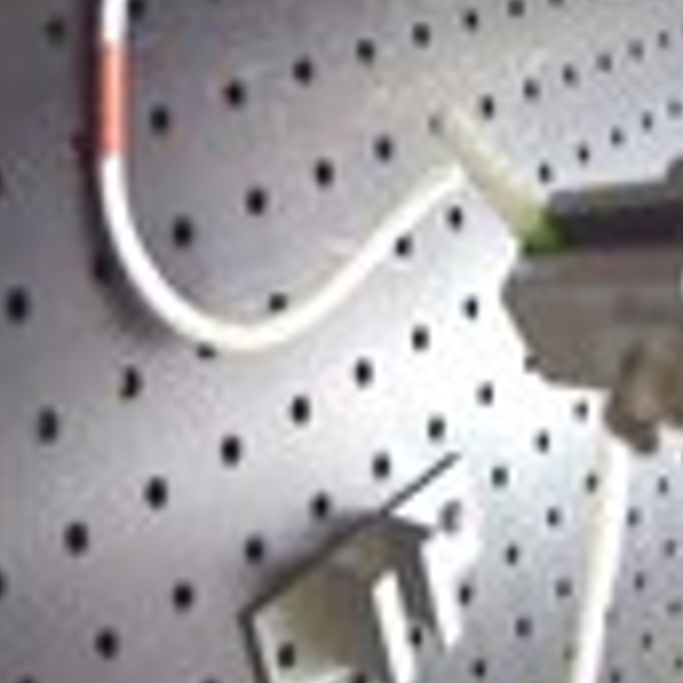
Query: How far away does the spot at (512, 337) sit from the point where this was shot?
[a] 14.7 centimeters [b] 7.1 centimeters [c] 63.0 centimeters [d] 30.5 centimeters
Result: d
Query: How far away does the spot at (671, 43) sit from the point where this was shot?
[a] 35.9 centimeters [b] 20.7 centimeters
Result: a
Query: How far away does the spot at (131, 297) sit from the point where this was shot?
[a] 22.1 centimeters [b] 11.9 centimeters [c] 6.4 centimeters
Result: a
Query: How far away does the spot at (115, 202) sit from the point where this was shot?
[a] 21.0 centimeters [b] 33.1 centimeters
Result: a
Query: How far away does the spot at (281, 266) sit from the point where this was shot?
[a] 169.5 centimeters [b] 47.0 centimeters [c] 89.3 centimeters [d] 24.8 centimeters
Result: d
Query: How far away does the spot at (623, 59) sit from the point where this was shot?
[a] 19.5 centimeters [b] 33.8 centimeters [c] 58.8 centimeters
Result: b
